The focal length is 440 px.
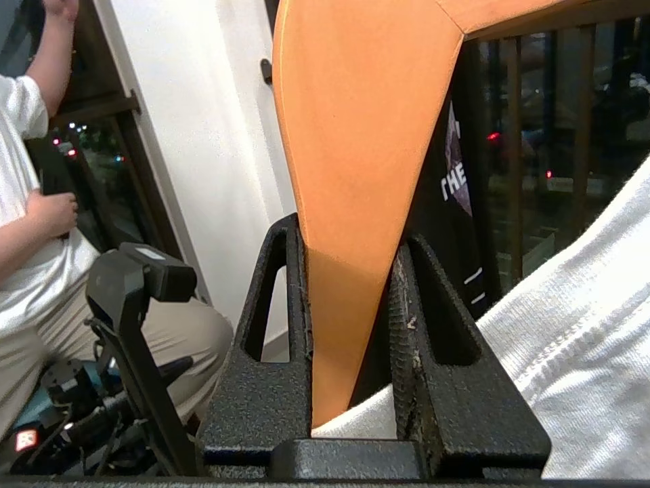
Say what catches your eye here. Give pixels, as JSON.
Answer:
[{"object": "white garment", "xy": [632, 325]}, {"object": "flat orange wooden hanger", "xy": [361, 150]}]

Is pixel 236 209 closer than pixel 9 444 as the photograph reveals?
No

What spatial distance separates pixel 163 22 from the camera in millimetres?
1371

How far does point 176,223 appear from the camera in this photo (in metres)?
1.534

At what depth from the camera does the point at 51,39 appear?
1189 mm

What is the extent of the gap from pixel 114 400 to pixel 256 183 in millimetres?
1123

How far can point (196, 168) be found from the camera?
1.533 m

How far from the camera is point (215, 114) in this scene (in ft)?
5.010

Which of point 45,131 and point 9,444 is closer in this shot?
point 9,444

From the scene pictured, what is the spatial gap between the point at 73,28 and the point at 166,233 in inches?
27.01

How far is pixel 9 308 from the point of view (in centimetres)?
89.7

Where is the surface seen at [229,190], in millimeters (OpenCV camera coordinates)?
(-363, -198, 1615)

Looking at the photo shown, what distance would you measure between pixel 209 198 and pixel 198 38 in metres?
0.542

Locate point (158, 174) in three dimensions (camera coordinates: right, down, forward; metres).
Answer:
(-0.580, -0.240, 1.484)

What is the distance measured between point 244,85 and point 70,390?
123.8 centimetres

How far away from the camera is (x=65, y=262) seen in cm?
101.1

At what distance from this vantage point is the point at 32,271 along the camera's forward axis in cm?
93.8

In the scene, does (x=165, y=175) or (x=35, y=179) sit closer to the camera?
(x=35, y=179)
